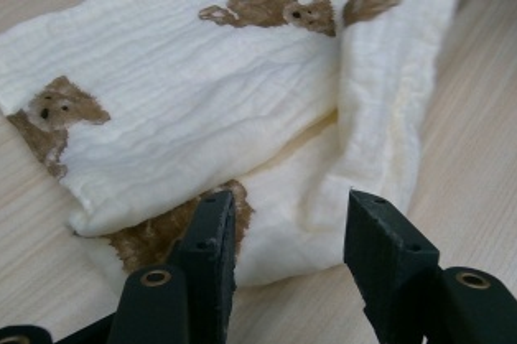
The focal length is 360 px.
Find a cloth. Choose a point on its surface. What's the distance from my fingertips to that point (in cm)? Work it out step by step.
Where the fingertips would meet: pixel (290, 221), depth ≈ 11.4 cm
Cloth: pixel (208, 92), depth ≈ 18.3 cm
Ahead = object depth - fingertip depth = 18.3 - 11.4 = 6.9 cm
Right of the fingertips ≈ -3.6 cm
Down from the fingertips ≈ -6.1 cm
Total distance = sqrt(ahead^2 + right^2 + down^2) = sqrt(6.9^2 + (-3.6)^2 + (-6.1)^2) = 9.9 cm
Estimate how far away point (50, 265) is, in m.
0.137
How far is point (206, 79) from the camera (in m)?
0.188
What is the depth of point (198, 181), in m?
0.152
